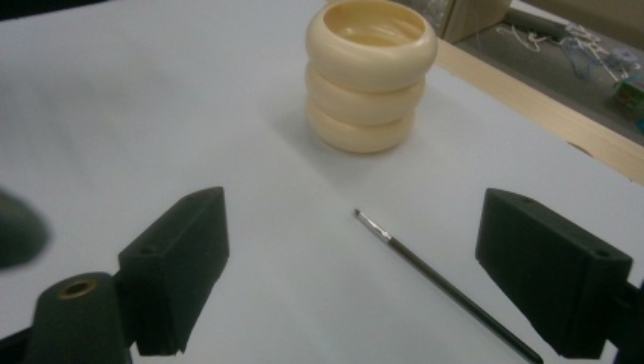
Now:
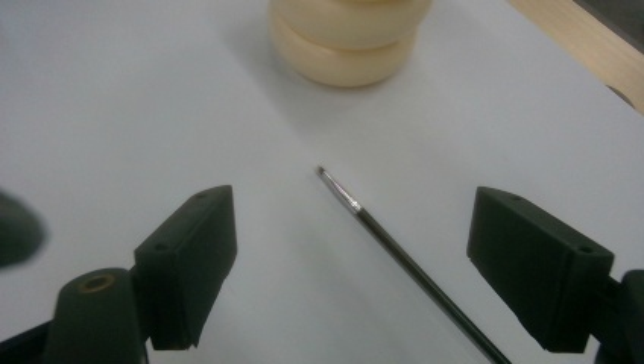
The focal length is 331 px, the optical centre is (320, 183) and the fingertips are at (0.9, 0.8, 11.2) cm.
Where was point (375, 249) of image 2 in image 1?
[407, 267]
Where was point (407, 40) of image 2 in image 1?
[409, 117]
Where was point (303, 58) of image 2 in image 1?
[333, 133]
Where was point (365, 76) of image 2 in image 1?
[381, 143]
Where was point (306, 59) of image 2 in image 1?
[336, 134]
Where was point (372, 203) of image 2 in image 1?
[399, 234]
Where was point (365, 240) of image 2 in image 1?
[397, 262]
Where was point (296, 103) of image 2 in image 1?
[330, 166]
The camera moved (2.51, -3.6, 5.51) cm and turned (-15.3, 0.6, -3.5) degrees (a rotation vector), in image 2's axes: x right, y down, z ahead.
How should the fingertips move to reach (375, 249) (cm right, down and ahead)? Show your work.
In image 1: (407, 267)
Lens distortion: small
With the camera's turn undone = (407, 267) rotated by (15.3, -0.6, 3.5) degrees = (398, 182)
Disparity in y = 182 − 249 = -67 px
Pixels from centre = 182 − 183 = -1 px
Depth = (focal length × move down − pixels from centre × move ahead) ÷ disparity = (331 × (-3.6) − (-1) × 5.51) ÷ (-67) = (-1191.6 − (-5.51)) ÷ (-67) = -1186.09 ÷ (-67) = 17.7 cm
Right of the camera = (x − centre x) × depth ÷ focal length = (375 − 320) × 17.7 ÷ 331 = 2.9 cm
Down from the camera = (y − centre y) × depth ÷ focal length = (249 − 183) × 17.7 ÷ 331 = 3.5 cm
Offset = (right, down, depth) − fingertips = (2.9, 3.5, 17.7) − (0.9, 0.8, 11.2) = (2.0, 2.7, 6.5) cm
Between the fingers? no
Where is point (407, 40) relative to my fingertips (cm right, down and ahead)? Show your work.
In image 1: (409, 117)
Lens distortion: small, but the shift is too small to rely on once the turn is undone
Estimated depth ≈ 20.3 cm
Right of the camera = (x − centre x) × depth ÷ focal length = (407 − 320) × 20.3 ÷ 331 = 5.3 cm
Down from the camera = (y − centre y) × depth ÷ focal length = (40 − 183) × 20.3 ÷ 331 = -8.8 cm
Offset = (right, down, depth) − fingertips = (5.3, -8.8, 20.3) − (0.9, 0.8, 11.2) = (4.4, -9.6, 9.1) cm
Between the fingers? no
